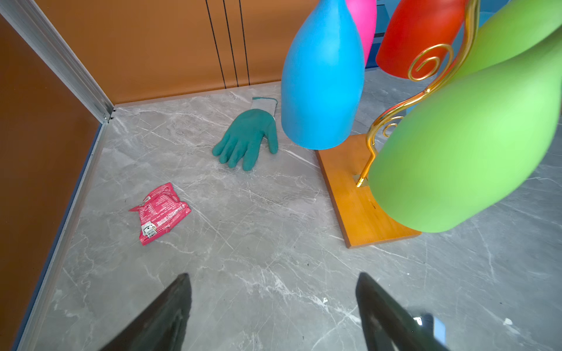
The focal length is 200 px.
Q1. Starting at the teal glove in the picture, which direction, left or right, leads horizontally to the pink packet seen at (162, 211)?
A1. Left.

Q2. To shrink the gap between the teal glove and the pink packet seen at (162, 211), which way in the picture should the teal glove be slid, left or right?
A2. Left.

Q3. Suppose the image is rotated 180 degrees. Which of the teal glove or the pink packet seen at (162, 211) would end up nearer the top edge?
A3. The pink packet.

